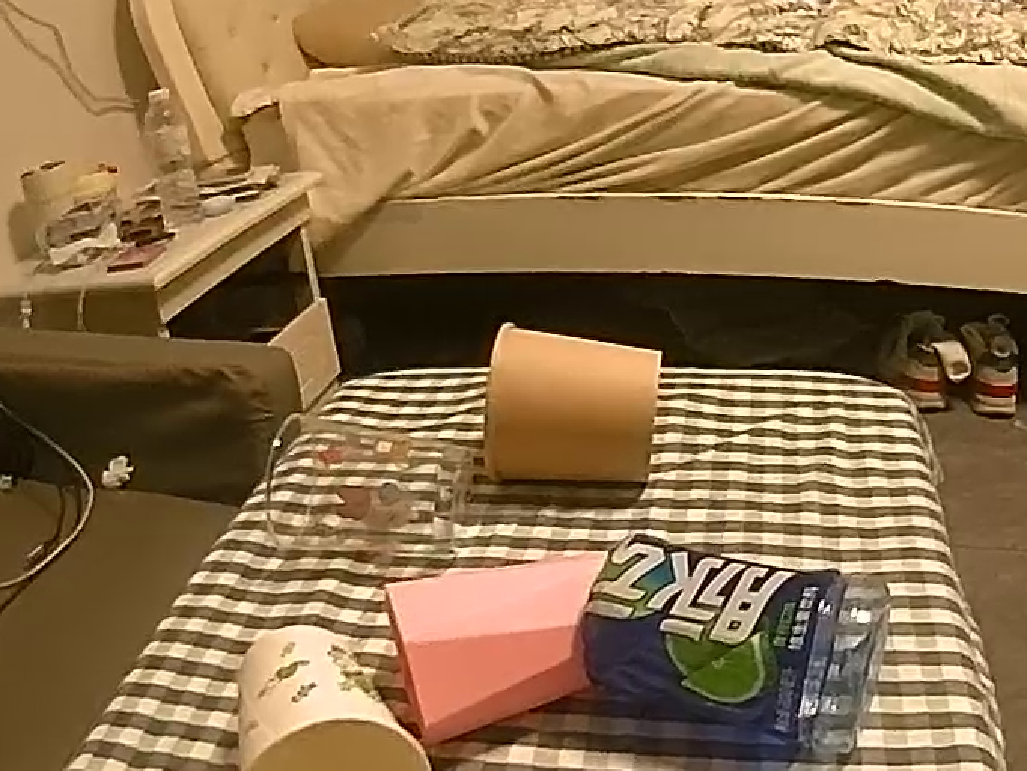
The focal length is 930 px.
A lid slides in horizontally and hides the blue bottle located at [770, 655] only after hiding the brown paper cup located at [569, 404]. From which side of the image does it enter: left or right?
left
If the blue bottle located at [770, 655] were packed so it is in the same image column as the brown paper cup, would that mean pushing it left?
yes
